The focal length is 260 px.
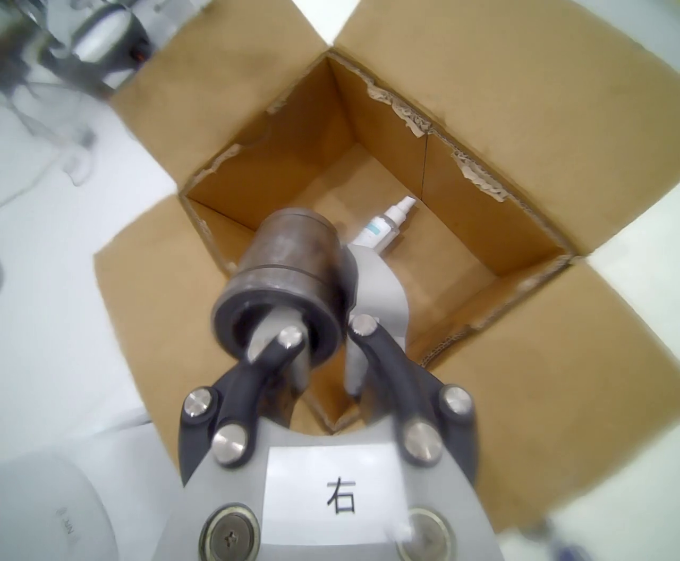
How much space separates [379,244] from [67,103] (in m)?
3.194

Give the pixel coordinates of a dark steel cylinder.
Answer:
[291, 266]

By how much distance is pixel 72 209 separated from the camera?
1.773 m

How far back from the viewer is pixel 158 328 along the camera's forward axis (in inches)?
9.49

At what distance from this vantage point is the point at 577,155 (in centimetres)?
16.0

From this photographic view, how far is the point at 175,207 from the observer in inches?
11.14

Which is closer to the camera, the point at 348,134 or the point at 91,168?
the point at 348,134

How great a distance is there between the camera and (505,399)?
167 mm

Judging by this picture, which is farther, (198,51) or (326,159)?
(326,159)

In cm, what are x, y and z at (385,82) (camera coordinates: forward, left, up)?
(22.8, -4.8, 17.5)

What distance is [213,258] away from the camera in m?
0.256

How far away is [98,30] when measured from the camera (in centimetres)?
150.4

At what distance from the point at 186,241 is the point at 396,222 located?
9.79 inches

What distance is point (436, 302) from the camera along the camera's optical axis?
336 mm

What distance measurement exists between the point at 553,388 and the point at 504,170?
0.155 metres

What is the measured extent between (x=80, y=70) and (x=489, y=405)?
2731 mm

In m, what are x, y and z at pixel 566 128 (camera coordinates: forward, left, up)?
(0.161, -0.159, 0.099)
